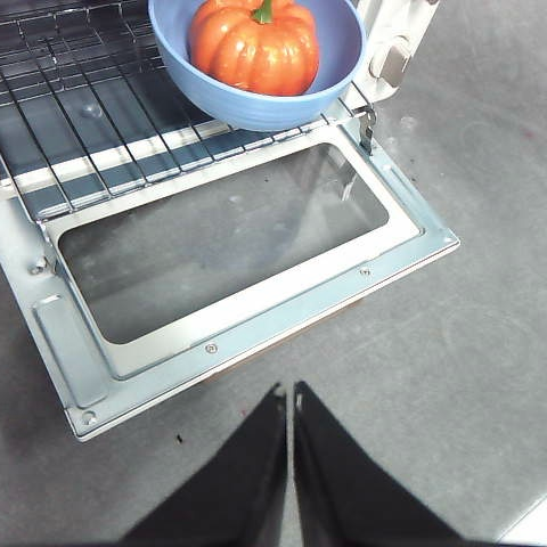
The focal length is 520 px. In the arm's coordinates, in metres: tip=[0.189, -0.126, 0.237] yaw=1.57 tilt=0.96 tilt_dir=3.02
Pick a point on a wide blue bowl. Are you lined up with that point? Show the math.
Wide blue bowl: at (340, 29)
Where the gripper would land if it went straight down: (231, 532)
Offset right in the picture ~ 0.044 m
Offset up in the picture ~ 0.282 m
Picture right, in the arm's axes = (cos(yaw), sin(yaw)) = (cos(1.57), sin(1.57)) = (0.001, 1.000)
Picture up, in the arm's axes = (-sin(yaw), cos(yaw)) = (-1.000, 0.001)
Move = offset right * picture right + offset up * picture up = 0.044 * (0.001, 1.000) + 0.282 * (-1.000, 0.001) = (-0.282, 0.044) m
Target = tip + move = (0.189, -0.126) + (-0.282, 0.044) = (-0.093, -0.082) m
Length of the move = sqrt((-0.282)**2 + 0.044**2) = 0.285 m
Lined up (within 0.02 m)? 0.285 >= 0.02, so no
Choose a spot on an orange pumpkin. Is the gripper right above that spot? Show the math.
Orange pumpkin: at (261, 50)
Where the gripper would land if it went straight down: (231, 532)
Offset right in the picture ~ -0.008 m (measured in the arm's xy plane; from this camera angle, the point appears right of the landing spot)
Offset up in the picture ~ 0.233 m
Picture right, in the arm's axes = (cos(yaw), sin(yaw)) = (cos(1.57), sin(1.57)) = (0.001, 1.000)
Picture up, in the arm's axes = (-sin(yaw), cos(yaw)) = (-1.000, 0.001)
Move = offset right * picture right + offset up * picture up = -0.008 * (0.001, 1.000) + 0.233 * (-1.000, 0.001) = (-0.233, -0.008) m
Target = tip + move = (0.189, -0.126) + (-0.233, -0.008) = (-0.044, -0.134) m
Length of the move = sqrt((-0.233)**2 + (-0.008)**2) = 0.233 m
Lined up (within 0.02 m)? 0.233 >= 0.02, so no
